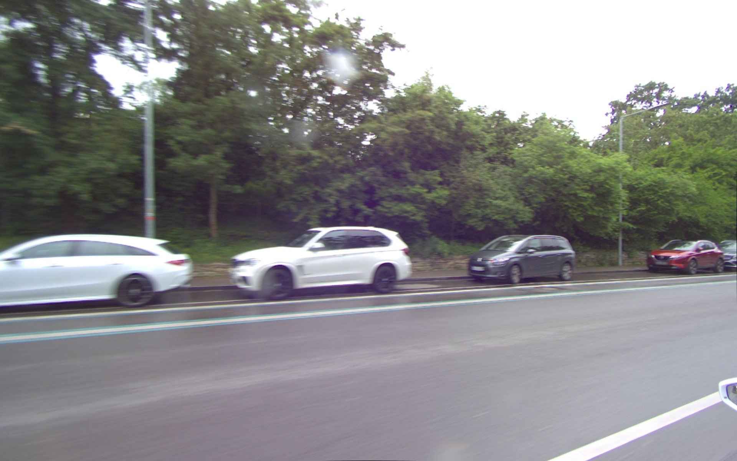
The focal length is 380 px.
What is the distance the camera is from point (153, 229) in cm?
1350

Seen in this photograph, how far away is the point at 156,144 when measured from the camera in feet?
47.7

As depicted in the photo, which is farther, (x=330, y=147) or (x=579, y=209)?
(x=579, y=209)

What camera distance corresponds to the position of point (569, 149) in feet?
57.0

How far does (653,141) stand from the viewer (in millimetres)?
31739

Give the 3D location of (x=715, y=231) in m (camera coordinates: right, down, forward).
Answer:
(24.69, -0.11, 27.08)

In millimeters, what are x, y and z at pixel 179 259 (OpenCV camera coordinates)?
(-4263, 553, 8420)

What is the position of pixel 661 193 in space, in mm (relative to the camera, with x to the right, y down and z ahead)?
(16403, -2132, 21348)

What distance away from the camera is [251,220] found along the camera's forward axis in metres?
16.3

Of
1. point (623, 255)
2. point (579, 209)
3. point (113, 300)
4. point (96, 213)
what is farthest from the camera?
point (623, 255)

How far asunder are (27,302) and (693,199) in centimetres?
3284

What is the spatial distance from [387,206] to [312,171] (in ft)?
10.6

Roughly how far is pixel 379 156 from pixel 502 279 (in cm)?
803

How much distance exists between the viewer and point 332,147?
1447 centimetres

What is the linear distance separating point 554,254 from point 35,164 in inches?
644

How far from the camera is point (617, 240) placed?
21.8 meters

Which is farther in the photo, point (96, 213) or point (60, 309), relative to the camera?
point (96, 213)

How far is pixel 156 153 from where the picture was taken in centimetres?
1496

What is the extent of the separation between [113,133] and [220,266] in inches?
195

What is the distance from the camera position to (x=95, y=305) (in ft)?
24.9

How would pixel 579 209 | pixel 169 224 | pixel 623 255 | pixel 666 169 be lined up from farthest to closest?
pixel 666 169 → pixel 623 255 → pixel 579 209 → pixel 169 224

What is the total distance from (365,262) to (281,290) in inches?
89.7

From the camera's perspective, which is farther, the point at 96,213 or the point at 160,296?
the point at 96,213
